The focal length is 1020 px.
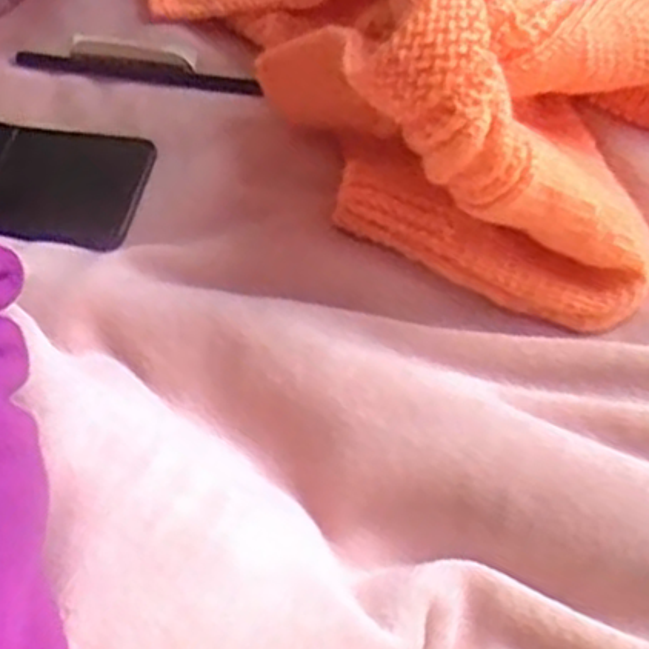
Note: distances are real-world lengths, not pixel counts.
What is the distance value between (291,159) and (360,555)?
0.213 metres

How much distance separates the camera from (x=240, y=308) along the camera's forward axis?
1.452 ft

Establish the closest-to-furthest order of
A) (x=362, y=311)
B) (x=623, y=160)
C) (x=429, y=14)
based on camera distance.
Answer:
1. (x=429, y=14)
2. (x=362, y=311)
3. (x=623, y=160)

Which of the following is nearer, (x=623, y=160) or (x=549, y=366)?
(x=549, y=366)

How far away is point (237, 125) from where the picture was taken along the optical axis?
0.534 meters

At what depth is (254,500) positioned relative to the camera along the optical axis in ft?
1.242

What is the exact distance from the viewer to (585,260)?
46.9cm

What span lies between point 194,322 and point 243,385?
3.6 centimetres

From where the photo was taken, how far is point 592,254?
0.466 m

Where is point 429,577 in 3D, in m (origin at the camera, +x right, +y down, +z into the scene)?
(0.039, 0.093, 0.380)

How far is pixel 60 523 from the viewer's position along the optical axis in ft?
1.097

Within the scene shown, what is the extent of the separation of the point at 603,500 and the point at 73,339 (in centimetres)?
22.8

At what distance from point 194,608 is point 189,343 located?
134 millimetres

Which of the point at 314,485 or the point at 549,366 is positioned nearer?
the point at 314,485

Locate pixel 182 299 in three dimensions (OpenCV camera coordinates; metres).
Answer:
(-0.062, -0.011, 0.444)

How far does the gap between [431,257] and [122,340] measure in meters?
0.152

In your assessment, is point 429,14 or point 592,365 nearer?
point 429,14

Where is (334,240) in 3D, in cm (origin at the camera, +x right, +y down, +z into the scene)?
(0.5, -4.1, 49.9)

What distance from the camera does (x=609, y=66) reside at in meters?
0.473

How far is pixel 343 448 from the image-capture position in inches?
16.25

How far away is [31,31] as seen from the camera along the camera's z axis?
56.3 cm

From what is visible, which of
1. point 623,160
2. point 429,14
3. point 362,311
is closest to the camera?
point 429,14

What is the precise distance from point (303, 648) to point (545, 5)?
0.292 metres
